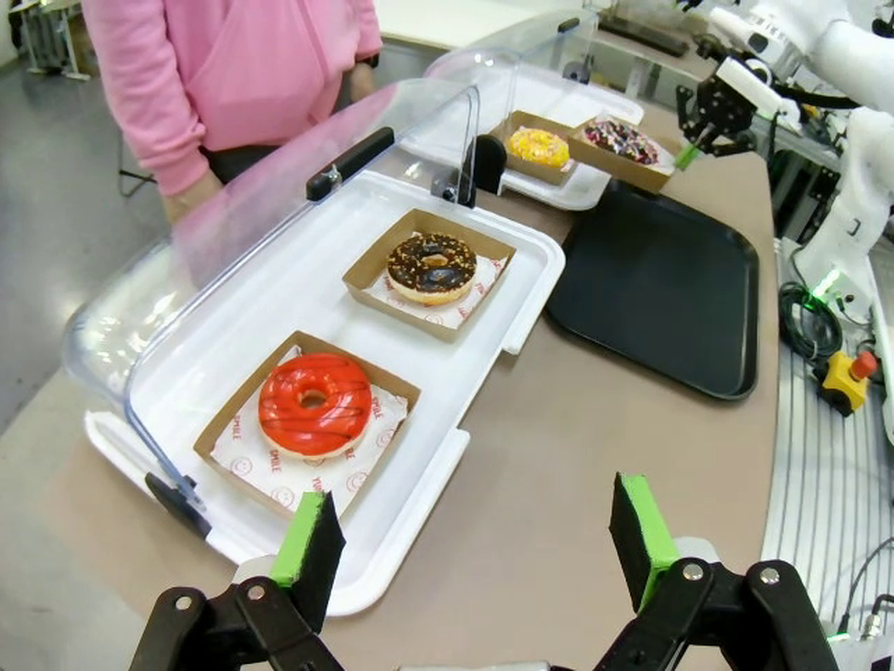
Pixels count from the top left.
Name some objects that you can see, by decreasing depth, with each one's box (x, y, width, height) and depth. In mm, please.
- white plastic tray: [402, 63, 242, 148]; 881 mm
- clear plastic lid: [426, 10, 217, 123]; 843 mm
- yellow frosted donut: [508, 127, 62, 41]; 697 mm
- brown cardboard box: [489, 110, 85, 76]; 677 mm
- red emergency stop button: [849, 351, 28, 29]; 613 mm
- black tray: [546, 180, 213, 220]; 586 mm
- dark sprinkled donut: [584, 119, 74, 46]; 564 mm
- brown cardboard box: [569, 120, 113, 73]; 556 mm
- white plastic tray: [87, 172, 477, 443]; 528 mm
- chocolate frosted donut: [387, 233, 89, 72]; 523 mm
- brown cardboard box: [342, 210, 173, 131]; 521 mm
- red frosted donut: [258, 354, 114, 105]; 407 mm
- clear plastic lid: [63, 80, 415, 418]; 246 mm

